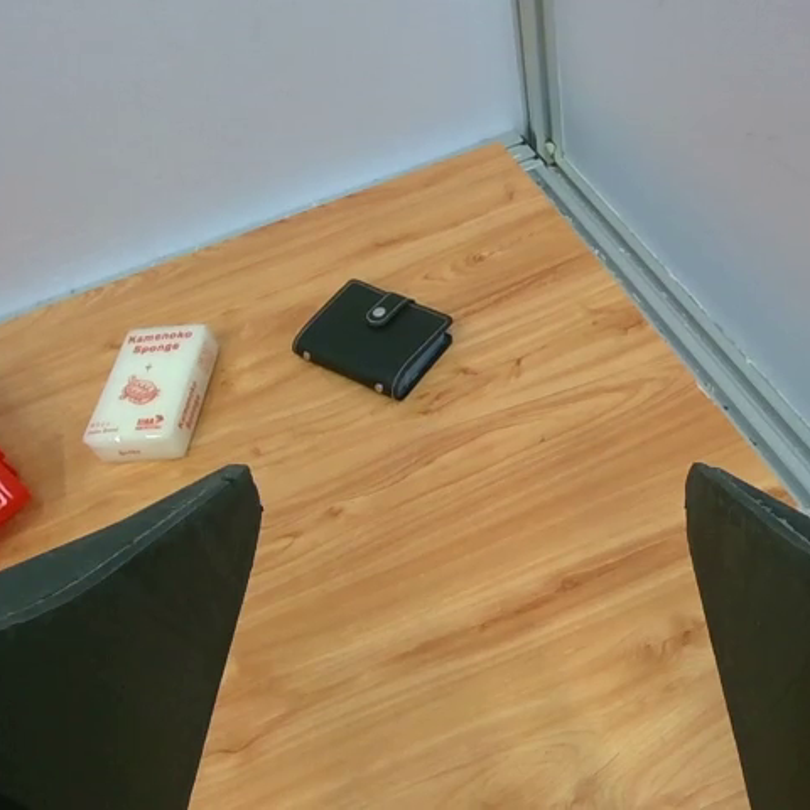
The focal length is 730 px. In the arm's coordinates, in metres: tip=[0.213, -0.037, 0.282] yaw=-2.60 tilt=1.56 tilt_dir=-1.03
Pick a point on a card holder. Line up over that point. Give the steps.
Card holder: pixel (375, 336)
Where the gripper would land: (540, 780)
Error right in the picture: about -0.106 m
Error up in the picture: about 0.302 m
Picture right, in the arm's axes = (cos(yaw), sin(yaw)) = (cos(-2.60), sin(-2.60)) = (-0.857, -0.516)
Picture up, in the arm's axes = (-sin(yaw), cos(yaw)) = (0.516, -0.857)
Move = error right * picture right + error up * picture up = -0.106 * (-0.857, -0.516) + 0.302 * (0.516, -0.857) = (0.247, -0.204) m
Target = tip + move = (0.213, -0.037) + (0.247, -0.204) = (0.460, -0.241) m
Length of the move = sqrt(0.247^2 + (-0.204)^2) = 0.320 m
Already lined up (within 0.02 m)? 0.320 >= 0.02, so no
